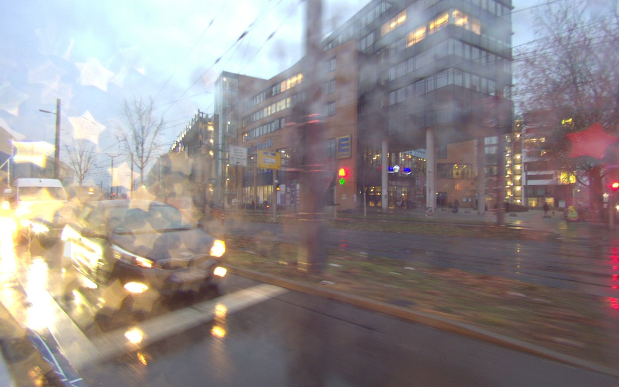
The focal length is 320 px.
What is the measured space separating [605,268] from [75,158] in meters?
27.2

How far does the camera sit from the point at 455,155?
227 ft

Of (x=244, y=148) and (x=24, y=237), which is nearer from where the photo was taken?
(x=24, y=237)

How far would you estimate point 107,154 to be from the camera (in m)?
29.7

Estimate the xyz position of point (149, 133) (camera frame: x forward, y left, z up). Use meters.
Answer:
(13.70, 6.63, 2.46)

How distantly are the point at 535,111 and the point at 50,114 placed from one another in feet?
133

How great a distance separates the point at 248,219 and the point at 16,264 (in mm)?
20002

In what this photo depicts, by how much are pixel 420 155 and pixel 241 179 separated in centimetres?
4493

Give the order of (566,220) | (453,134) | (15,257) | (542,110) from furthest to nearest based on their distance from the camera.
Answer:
1. (453,134)
2. (566,220)
3. (542,110)
4. (15,257)

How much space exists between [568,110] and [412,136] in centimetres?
1888

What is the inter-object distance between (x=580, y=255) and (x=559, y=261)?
175 cm

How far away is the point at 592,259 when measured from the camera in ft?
30.4

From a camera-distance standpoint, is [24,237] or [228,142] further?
[228,142]

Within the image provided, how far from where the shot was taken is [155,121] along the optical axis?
1383 cm

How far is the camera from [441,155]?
7188 cm

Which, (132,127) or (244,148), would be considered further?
(244,148)

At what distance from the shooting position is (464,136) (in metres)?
41.6

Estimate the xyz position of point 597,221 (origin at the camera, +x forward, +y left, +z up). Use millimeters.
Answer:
(28389, -25859, -2500)

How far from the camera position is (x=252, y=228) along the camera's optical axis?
60.5 feet

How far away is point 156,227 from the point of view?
6.47m

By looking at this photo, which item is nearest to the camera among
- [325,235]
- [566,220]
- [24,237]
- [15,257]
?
[325,235]

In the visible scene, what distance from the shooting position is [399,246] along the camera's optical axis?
1161 centimetres

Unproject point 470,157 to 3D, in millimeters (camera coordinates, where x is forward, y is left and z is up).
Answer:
(69838, -36003, 7256)
